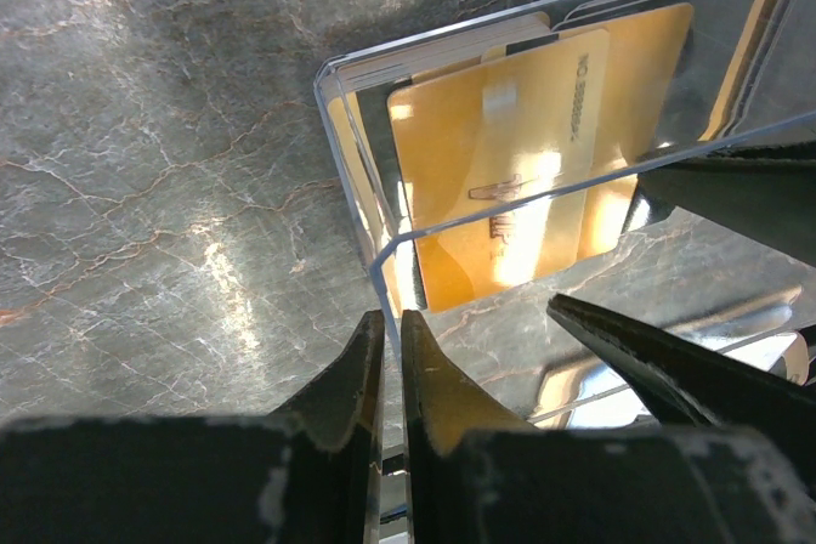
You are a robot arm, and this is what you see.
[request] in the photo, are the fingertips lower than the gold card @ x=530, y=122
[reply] yes
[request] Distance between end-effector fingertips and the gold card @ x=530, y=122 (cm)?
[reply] 6.4
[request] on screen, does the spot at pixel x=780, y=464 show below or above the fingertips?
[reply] below
